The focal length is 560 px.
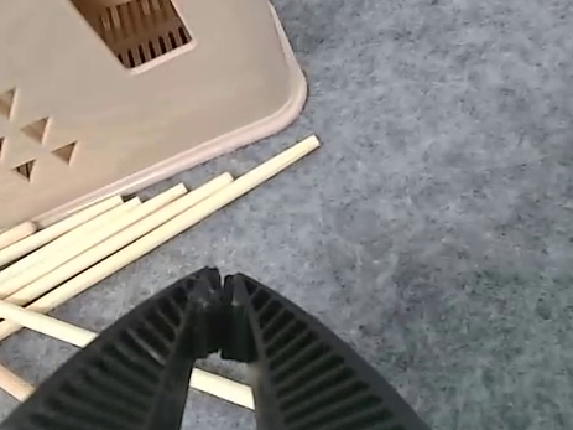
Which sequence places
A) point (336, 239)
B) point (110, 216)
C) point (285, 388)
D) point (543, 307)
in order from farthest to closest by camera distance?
point (110, 216), point (336, 239), point (543, 307), point (285, 388)

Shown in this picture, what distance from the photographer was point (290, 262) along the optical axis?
0.609 ft

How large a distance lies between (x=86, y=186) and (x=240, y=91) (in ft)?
0.222

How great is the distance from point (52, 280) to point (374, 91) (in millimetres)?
136

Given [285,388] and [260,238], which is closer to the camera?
[285,388]

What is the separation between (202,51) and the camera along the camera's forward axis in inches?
6.52

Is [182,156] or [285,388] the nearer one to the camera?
[285,388]

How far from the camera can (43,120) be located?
0.553ft

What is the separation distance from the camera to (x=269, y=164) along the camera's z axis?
19.8 cm

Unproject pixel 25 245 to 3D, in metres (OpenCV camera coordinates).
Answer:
(-0.099, 0.012, 0.210)

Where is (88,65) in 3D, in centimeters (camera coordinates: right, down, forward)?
(-5.6, -4.2, 15.5)

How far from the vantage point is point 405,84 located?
201mm

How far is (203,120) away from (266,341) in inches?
4.17

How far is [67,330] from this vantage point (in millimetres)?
192

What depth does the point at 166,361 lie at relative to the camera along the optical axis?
99 mm

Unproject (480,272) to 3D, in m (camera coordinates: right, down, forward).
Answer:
(0.058, 0.017, 0.169)

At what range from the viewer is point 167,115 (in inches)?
7.29

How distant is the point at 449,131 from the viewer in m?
0.190

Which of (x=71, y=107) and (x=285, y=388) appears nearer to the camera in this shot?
(x=285, y=388)

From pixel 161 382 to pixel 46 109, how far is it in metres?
0.105

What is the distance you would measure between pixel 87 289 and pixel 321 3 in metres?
0.145

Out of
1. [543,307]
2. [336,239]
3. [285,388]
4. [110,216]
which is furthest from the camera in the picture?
[110,216]
